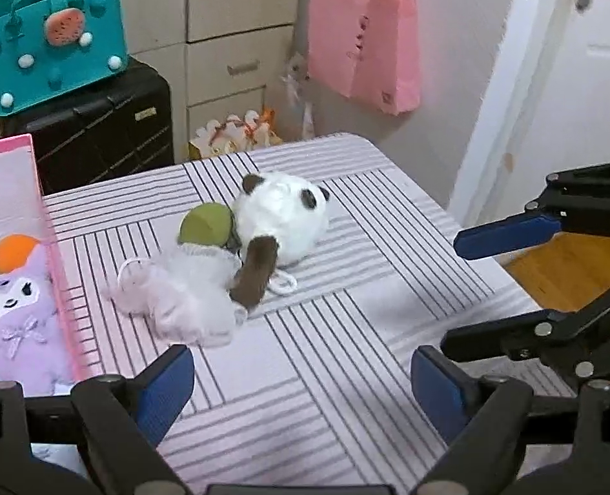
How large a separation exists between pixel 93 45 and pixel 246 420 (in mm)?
770

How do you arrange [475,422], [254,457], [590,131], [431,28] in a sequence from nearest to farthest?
[475,422]
[254,457]
[431,28]
[590,131]

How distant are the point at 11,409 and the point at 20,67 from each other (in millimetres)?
840

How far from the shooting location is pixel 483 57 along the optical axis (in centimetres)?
82.3

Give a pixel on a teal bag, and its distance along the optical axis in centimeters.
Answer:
(48,37), 67.8 centimeters

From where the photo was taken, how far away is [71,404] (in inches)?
3.38

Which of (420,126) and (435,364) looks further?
(420,126)

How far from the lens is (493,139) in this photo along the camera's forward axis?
95.7cm

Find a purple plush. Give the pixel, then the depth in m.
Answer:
[13,315], 0.272 m

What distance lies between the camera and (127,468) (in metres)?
0.06

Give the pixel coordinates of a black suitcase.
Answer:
[100, 128]

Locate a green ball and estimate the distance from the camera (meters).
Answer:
(204, 226), 0.368 meters

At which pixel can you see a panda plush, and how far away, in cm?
(287, 221), 35.0 cm

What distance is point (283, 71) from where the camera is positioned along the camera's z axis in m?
1.29

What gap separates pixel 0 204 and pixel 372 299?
0.999 ft

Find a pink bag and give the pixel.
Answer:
[368, 37]

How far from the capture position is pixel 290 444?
28.1 centimetres

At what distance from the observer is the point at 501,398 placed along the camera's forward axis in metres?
0.09

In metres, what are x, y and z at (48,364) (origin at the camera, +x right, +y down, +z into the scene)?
(-0.160, 0.074, 0.266)

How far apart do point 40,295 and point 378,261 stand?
0.887 feet

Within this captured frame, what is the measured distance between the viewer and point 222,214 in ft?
1.25

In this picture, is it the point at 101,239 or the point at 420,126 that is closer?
the point at 101,239

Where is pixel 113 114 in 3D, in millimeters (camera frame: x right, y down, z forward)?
(-363, -252, 839)
